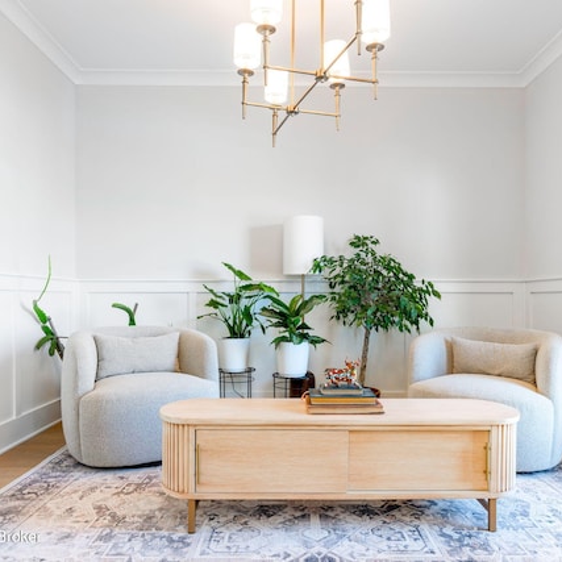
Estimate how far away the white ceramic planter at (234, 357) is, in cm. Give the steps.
Endpoints: (234, 337), (234, 372)
Real size ≈ 26.7 cm
Size in the image = 372 − 337 = 35 px
Focal length ≈ 520 px
Distance from the camera = focal length × real size / size in the image = 520 × 26.7 / 35 = 396.7 cm
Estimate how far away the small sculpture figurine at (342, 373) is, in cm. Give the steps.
Endpoints: (324, 373), (358, 373)
Real size ≈ 15.7 cm
Size in the image = 358 − 324 = 34 px
Distance from the camera = focal length × real size / size in the image = 520 × 15.7 / 34 = 240.1 cm
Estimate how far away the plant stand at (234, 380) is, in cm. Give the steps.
Endpoints: (218, 380), (253, 380)
Real size ≈ 28.5 cm
Size in the image = 253 − 218 = 35 px
Distance from the camera = focal length × real size / size in the image = 520 × 28.5 / 35 = 423.4 cm
